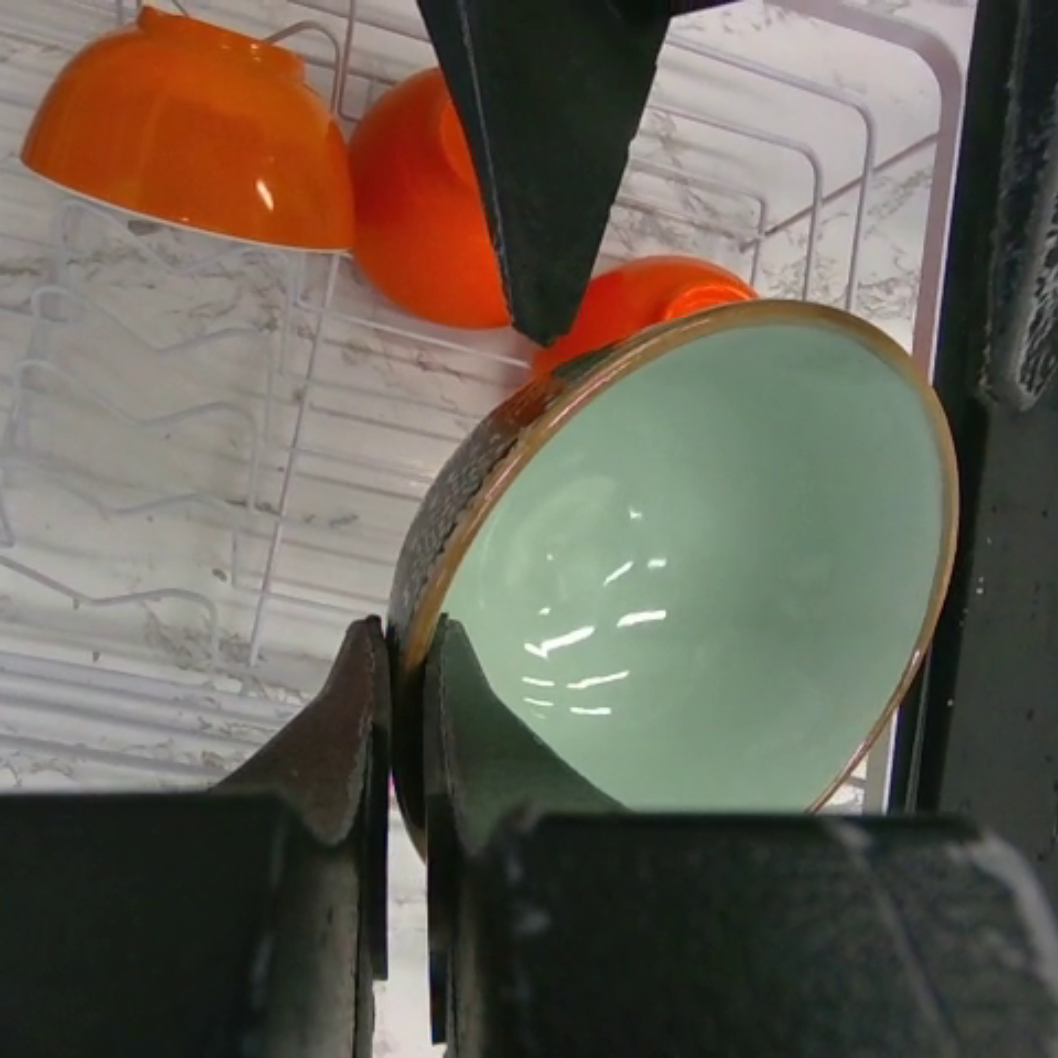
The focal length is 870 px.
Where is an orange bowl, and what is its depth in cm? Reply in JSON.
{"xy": [181, 120], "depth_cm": 26.2}
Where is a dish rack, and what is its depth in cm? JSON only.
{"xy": [69, 472], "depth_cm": 35.9}
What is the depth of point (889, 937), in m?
0.031
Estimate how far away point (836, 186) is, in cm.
43.5
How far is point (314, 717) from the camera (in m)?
0.100
